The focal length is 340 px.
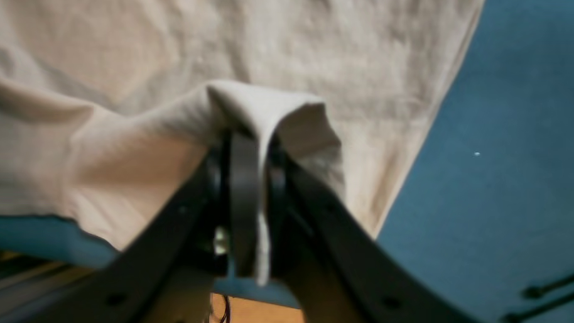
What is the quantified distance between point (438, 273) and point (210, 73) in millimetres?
157

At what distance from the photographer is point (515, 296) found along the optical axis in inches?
6.82

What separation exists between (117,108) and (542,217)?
0.752 feet

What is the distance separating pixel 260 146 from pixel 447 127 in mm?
114

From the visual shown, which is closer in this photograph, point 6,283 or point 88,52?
point 88,52

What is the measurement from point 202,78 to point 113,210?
3.42 inches

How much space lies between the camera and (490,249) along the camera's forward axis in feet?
0.572

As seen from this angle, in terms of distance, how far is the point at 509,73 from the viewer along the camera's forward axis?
0.171 m

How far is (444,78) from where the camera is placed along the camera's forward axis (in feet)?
0.569

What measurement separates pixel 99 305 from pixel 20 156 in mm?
213

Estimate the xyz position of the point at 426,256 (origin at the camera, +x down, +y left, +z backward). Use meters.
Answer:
(0.048, -0.069, -0.178)

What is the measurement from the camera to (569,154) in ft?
0.554

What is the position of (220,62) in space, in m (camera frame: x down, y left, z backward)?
(-0.054, 0.037, -0.187)

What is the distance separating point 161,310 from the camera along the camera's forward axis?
0.194 feet

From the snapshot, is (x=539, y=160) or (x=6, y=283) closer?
(x=539, y=160)

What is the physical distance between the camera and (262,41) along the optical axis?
0.599 feet

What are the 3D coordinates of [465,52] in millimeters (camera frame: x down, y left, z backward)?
(-51, -84, -173)

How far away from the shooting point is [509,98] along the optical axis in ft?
0.562

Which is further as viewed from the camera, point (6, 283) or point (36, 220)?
point (6, 283)

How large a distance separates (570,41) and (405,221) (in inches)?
4.25

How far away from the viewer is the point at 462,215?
6.91 inches
